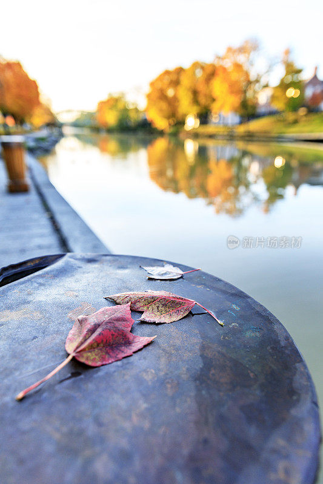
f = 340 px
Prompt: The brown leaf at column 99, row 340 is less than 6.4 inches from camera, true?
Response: no

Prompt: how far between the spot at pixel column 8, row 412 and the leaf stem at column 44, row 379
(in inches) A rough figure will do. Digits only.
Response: 1

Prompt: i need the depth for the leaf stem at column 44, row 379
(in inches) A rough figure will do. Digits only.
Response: 9

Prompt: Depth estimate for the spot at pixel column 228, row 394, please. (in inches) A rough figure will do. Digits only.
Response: 9

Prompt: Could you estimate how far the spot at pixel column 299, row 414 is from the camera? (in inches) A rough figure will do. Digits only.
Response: 9

